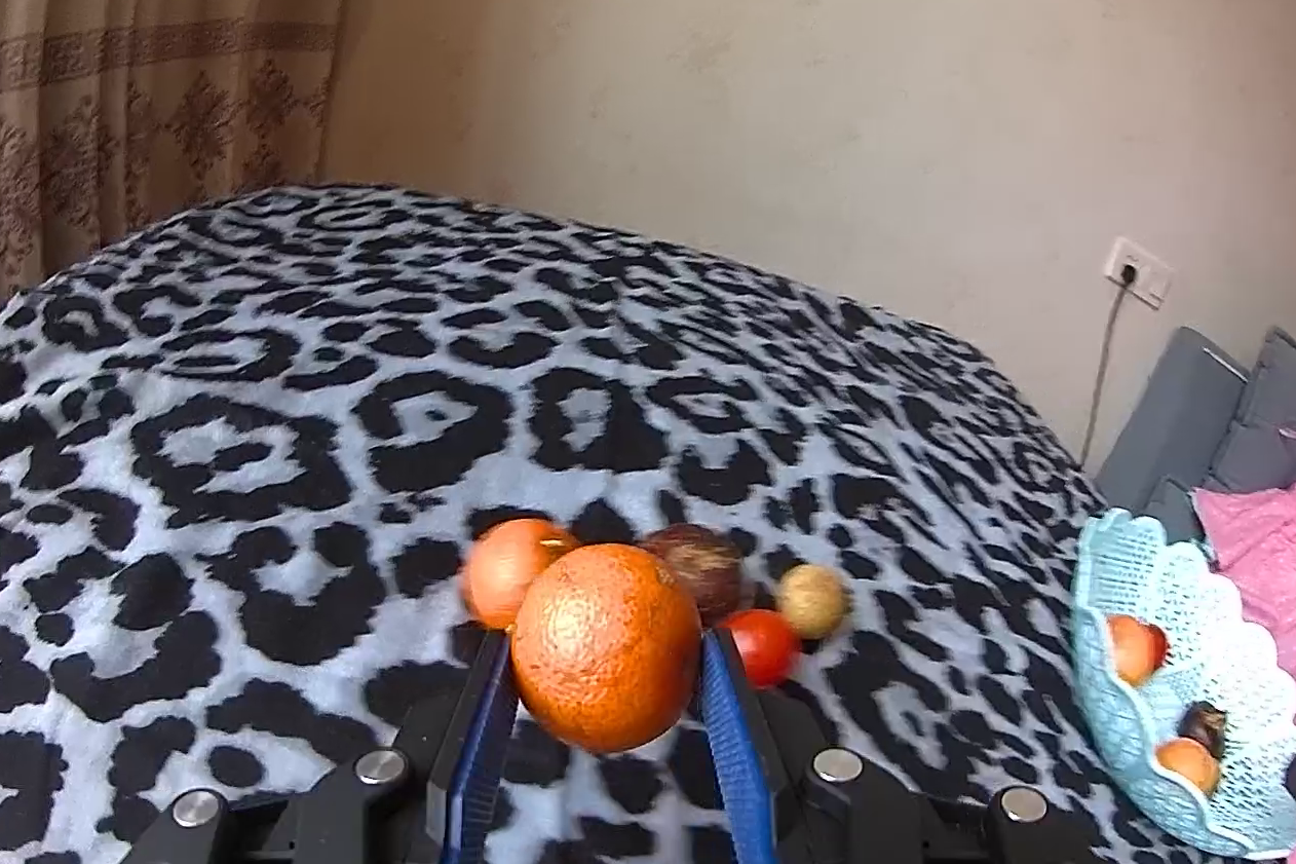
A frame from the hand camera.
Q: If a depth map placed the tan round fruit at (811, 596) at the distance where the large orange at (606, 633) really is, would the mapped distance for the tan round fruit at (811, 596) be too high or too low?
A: Too low.
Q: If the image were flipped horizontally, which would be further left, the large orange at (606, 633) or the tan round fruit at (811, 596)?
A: The tan round fruit.
